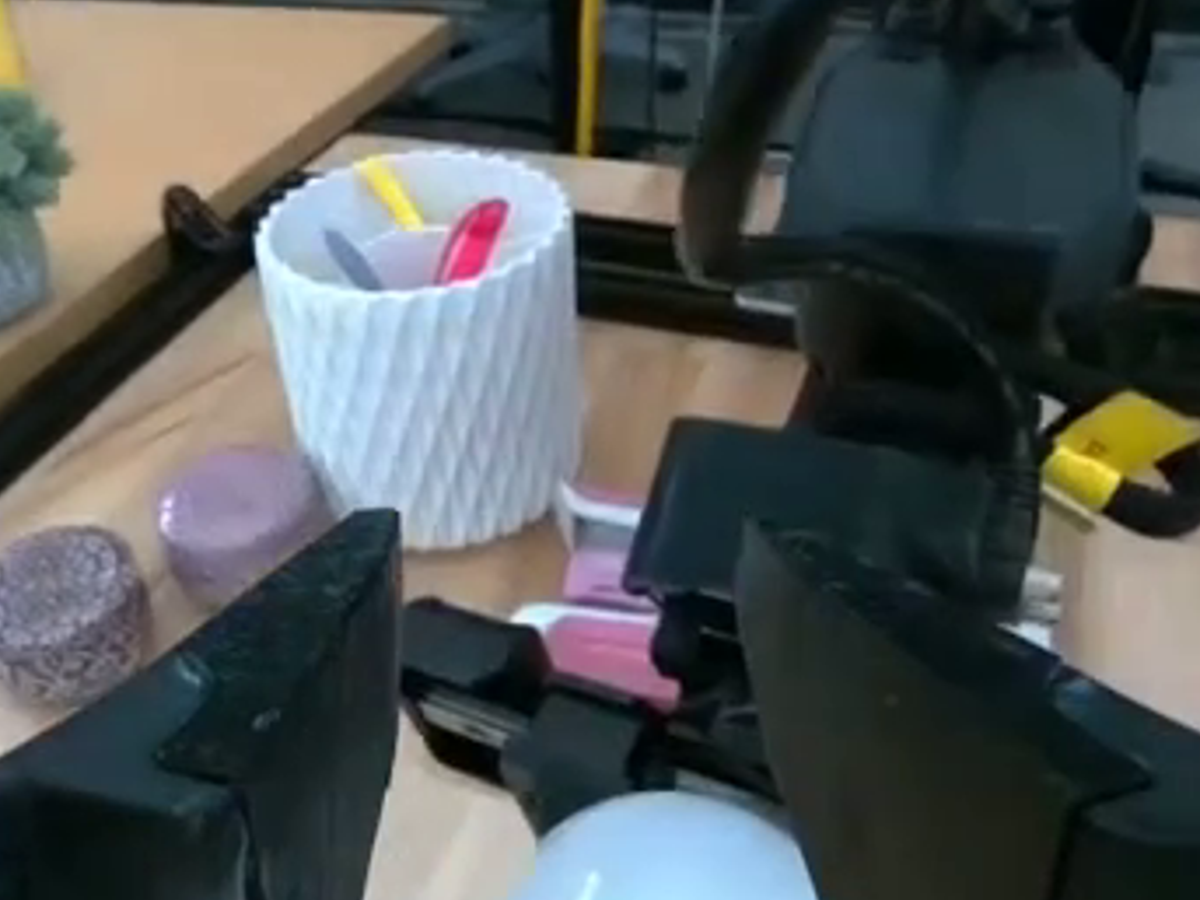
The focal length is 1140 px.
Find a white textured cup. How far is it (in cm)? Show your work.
Position in the image: (428, 369)
Edge pixels: (279, 357), (576, 343)
Apparent size = √((576 − 279)² + (357 − 343)²) = 297 px
Real size ≈ 11.1 cm
Distance from the camera = focal length × real size ÷ apparent size = 1140 × 11.1 ÷ 297 = 42.6 cm
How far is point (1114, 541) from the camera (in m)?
0.427
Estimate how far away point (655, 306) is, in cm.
57.8
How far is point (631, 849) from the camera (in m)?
0.164
